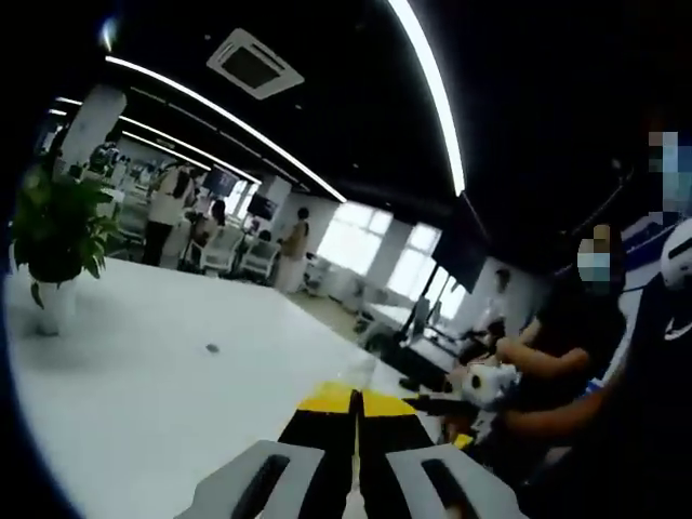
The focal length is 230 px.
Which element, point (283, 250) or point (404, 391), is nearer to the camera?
point (404, 391)

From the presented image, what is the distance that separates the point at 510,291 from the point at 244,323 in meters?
4.579

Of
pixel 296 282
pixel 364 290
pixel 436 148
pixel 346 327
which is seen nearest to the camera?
pixel 436 148

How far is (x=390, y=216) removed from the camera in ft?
17.118

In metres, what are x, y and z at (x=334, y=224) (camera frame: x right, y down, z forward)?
(-0.575, -1.440, 5.687)

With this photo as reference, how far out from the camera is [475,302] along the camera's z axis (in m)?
4.079

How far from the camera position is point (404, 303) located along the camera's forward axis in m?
4.615

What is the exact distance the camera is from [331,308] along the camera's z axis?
449.9cm

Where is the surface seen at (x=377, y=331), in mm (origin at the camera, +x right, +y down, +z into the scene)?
(224, 547, 2446)

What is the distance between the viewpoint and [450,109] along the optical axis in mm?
1300

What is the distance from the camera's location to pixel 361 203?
554.6cm

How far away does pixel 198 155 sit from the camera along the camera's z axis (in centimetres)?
440.2

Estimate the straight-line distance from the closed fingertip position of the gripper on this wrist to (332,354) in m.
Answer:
0.777

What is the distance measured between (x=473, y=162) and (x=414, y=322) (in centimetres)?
243.0

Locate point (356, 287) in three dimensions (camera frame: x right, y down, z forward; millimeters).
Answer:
(-22, 132, 4999)

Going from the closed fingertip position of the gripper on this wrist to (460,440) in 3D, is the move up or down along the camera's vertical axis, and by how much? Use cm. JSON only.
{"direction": "down", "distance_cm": 14.9}

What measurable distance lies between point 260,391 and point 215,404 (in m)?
0.127

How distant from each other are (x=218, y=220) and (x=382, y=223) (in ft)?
12.131

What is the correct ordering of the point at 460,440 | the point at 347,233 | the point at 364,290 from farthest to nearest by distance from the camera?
the point at 347,233 > the point at 364,290 > the point at 460,440

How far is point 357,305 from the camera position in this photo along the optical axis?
4.879 meters

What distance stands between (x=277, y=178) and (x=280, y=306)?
5.580 metres

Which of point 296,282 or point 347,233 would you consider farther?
point 347,233

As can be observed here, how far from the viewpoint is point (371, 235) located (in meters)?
5.283

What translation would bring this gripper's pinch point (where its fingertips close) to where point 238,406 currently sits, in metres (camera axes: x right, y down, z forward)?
(-0.240, 0.205, 0.247)

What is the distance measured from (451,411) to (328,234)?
18.491 ft

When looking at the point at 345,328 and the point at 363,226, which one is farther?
the point at 363,226

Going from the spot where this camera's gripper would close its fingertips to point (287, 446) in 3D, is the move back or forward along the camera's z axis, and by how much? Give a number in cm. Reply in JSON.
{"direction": "back", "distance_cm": 6.9}
